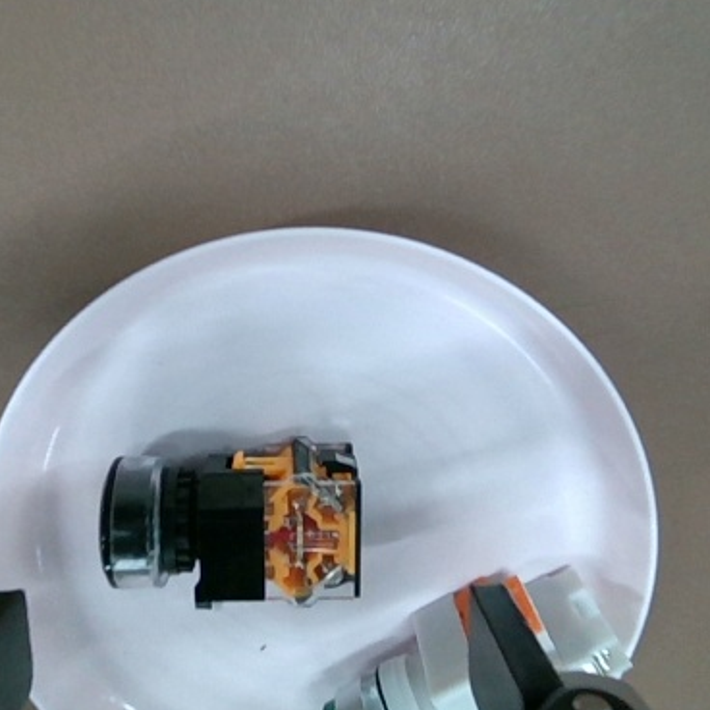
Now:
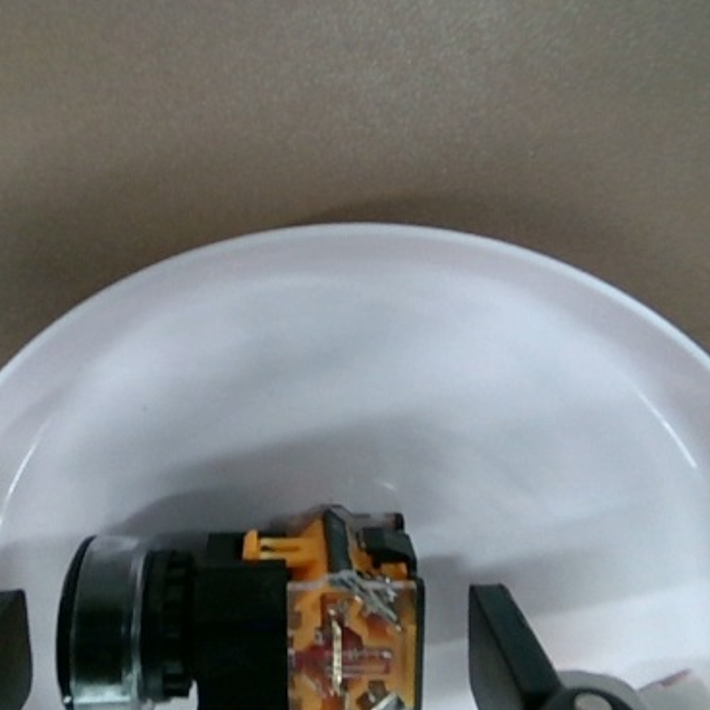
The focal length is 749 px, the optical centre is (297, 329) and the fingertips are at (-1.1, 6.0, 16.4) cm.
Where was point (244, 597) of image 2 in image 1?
[234, 494]
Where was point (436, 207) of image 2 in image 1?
[375, 216]
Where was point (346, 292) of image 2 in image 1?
[310, 278]
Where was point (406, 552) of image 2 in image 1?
[351, 465]
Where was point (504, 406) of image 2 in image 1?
[427, 363]
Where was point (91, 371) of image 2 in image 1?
[121, 335]
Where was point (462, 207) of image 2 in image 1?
[394, 216]
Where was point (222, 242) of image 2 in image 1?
[217, 240]
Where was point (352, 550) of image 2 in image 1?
[312, 465]
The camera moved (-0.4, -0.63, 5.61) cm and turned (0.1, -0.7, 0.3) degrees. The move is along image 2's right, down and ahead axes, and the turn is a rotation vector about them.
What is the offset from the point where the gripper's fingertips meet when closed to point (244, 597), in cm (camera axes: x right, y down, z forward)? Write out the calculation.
Match in image 1: (234, 494)
Lens distortion: small
Without the rotation = (234, 494) rotated by (-0.1, 0.7, -0.3) degrees = (244, 496)
Shift in y = 496 - 597 = -101 px
Pixels from centre = 496 - 329 = 167 px
Depth = (focal length · move down - pixels from centre · move ahead) / shift = (749 · (-0.63) - 167 · 5.61) / (-101) = (-471.87 - 936.87) / (-101) = -1408.74 / (-101) = 13.9 cm
Right of the camera = (x - centre x) · depth / focal length = (244 - 297) · 13.9 / 749 = -1.0 cm
Down from the camera = (y - centre y) · depth / focal length = (597 - 329) · 13.9 / 749 = 5.0 cm
From the fingertips = (right, down, depth) - fingertips = (-1.0, 5.0, 13.9) - (-1.1, 6.0, 16.4) = (0.1, -1.0, -2.5) cm
Between the fingers? maybe
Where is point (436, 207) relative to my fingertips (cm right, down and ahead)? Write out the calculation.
Match in image 1: (375, 216)
Lens distortion: small
Without the rotation = (375, 216) rotated by (-0.1, 0.7, -0.3) degrees = (384, 217)
Shift in x = 384 - 436 = -52 px
Pixels from centre = 384 - 297 = 87 px
Depth = (focal length · move right - pixels from centre · move ahead) / shift = (749 · (-0.4) - 87 · 5.61) / (-52) = (-299.6 - 488.07) / (-52) = -787.67 / (-52) = 15.1 cm
Right of the camera = (x - centre x) · depth / focal length = (436 - 297) · 15.1 / 749 = 2.8 cm
Down from the camera = (y - centre y) · depth / focal length = (207 - 329) · 15.1 / 749 = -2.5 cm
From the fingertips = (right, down, depth) - fingertips = (2.8, -2.5, 15.1) - (-1.1, 6.0, 16.4) = (3.9, -8.5, -1.3) cm
Between the fingers? no
